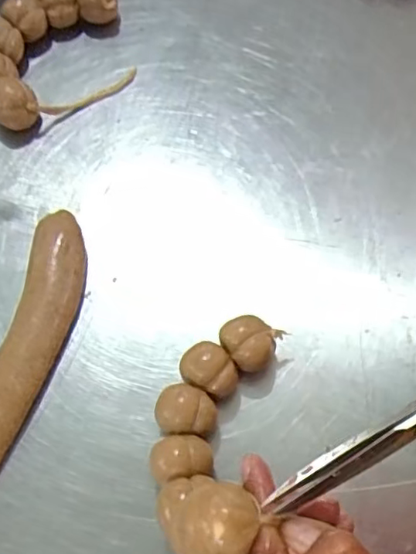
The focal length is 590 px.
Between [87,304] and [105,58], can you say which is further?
[105,58]

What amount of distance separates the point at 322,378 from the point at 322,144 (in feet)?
0.626

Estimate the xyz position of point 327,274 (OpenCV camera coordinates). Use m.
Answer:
(0.088, -0.002, 0.431)

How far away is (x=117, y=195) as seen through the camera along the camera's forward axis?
45.3 centimetres

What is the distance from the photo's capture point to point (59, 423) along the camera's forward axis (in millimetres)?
385

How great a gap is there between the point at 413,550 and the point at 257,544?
14.8 cm

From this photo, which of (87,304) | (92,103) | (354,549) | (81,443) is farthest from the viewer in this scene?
(92,103)

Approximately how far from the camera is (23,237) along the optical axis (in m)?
0.443

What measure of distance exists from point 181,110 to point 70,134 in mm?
92

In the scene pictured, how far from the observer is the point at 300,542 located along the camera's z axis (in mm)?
252

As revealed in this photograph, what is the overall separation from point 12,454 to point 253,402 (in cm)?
15.7

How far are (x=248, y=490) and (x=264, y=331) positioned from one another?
0.125 m

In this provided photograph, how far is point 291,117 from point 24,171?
0.218 metres

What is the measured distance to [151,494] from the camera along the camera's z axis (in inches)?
14.43

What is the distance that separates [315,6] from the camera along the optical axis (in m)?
0.532

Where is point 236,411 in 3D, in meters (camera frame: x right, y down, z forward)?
(0.019, 0.089, 0.386)

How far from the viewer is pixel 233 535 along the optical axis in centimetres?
25.1

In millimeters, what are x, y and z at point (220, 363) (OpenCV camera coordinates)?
(8, 55, 373)

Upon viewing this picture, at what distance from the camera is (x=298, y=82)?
49.7 cm

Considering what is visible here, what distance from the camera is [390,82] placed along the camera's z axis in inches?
19.36

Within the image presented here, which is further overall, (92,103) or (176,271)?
(92,103)

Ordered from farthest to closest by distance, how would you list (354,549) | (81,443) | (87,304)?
(87,304) > (81,443) > (354,549)

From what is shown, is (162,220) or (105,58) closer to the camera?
(162,220)
